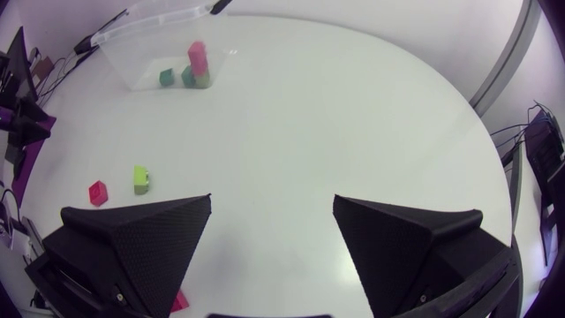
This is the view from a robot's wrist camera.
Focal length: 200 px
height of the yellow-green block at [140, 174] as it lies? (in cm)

3.5 cm

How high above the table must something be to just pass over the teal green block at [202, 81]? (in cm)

3.1 cm

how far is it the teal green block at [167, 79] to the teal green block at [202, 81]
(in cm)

8.1 cm

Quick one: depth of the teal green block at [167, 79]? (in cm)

35.5 cm

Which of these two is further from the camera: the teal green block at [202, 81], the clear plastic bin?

The teal green block

